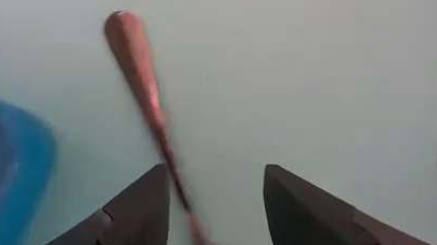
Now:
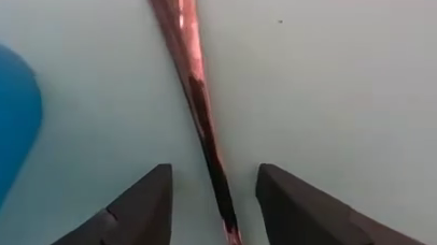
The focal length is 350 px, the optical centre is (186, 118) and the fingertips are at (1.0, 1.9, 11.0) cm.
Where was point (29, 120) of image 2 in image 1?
[44, 157]
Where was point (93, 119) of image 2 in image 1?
[91, 152]
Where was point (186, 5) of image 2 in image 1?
[148, 75]
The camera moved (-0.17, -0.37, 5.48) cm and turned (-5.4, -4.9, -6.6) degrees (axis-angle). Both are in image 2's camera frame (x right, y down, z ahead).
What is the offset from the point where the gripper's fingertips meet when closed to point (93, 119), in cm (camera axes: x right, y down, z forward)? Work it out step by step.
In image 1: (91, 152)
Lens distortion: small
Without the rotation = (91, 152) rotated by (5.4, 4.9, 6.6) degrees = (121, 109)
Disparity in x = 121 - 93 = 28 px
Pixels from centre = 121 - 186 = -65 px
Depth = (focal length * move right - pixels from centre * move ahead) / disparity = (350 * (-0.17) - (-65) * 5.48) / 28 = (-59.5 - (-356.2)) / 28 = 296.7 / 28 = 10.6 cm
Right of the camera = (x - centre x) * depth / focal length = (93 - 186) * 10.6 / 350 = -2.8 cm
Down from the camera = (y - centre y) * depth / focal length = (119 - 118) * 10.6 / 350 = 0.0 cm
From the fingertips = (right, down, depth) - fingertips = (-2.8, 0.0, 10.6) - (1.0, 1.9, 11.0) = (-3.8, -1.9, -0.4) cm
Would the fingertips close on that exact spot? no
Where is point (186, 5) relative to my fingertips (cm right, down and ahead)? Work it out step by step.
In image 1: (148, 75)
Lens distortion: small
Without the rotation = (148, 75) rotated by (5.4, 4.9, 6.6) degrees = (185, 39)
Disparity in y = 39 - 5 = 34 px
Pixels from centre = 39 - 118 = -79 px
Depth = (focal length * move down - pixels from centre * move ahead) / disparity = (350 * (-0.37) - (-79) * 5.48) / 34 = (-129.5 - (-432.92)) / 34 = 303.42 / 34 = 8.9 cm
Right of the camera = (x - centre x) * depth / focal length = (186 - 186) * 8.9 / 350 = 0.0 cm
Down from the camera = (y - centre y) * depth / focal length = (5 - 118) * 8.9 / 350 = -2.9 cm
From the fingertips = (right, down, depth) - fingertips = (0.0, -2.9, 8.9) - (1.0, 1.9, 11.0) = (-1.0, -4.8, -2.1) cm
Would the fingertips close on that exact spot? no
